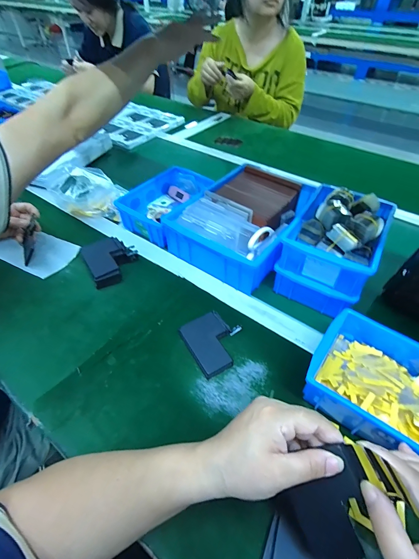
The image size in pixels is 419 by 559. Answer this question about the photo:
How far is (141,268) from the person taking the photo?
0.558 meters

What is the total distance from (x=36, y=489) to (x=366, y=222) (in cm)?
51.1

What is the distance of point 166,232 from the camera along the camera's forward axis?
554mm

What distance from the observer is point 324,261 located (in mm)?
421

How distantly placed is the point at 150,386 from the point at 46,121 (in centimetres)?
40.4

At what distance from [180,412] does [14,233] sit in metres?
0.504

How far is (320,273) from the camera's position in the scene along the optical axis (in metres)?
0.436

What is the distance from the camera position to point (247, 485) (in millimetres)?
220

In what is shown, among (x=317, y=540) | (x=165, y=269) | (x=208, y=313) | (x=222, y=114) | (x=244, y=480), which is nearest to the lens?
(x=244, y=480)

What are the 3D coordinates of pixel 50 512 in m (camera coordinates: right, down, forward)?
(-0.134, 0.196, 0.246)

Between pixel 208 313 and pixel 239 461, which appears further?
pixel 208 313

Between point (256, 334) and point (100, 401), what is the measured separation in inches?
9.39

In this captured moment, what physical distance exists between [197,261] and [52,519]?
0.395m

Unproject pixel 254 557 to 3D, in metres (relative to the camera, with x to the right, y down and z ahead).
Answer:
(0.043, 0.265, 0.279)

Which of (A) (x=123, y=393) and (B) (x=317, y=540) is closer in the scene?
(B) (x=317, y=540)

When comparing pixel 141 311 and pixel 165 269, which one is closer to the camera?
pixel 141 311

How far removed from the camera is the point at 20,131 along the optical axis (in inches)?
15.86

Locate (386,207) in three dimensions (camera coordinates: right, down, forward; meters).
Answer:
(0.304, -0.123, 0.502)

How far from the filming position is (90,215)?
25.96 inches

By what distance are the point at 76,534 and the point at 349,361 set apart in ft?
1.161

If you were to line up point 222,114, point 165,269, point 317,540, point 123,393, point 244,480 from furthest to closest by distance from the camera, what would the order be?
point 222,114 → point 165,269 → point 123,393 → point 317,540 → point 244,480

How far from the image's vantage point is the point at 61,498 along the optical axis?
25.4cm

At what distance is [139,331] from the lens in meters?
0.454
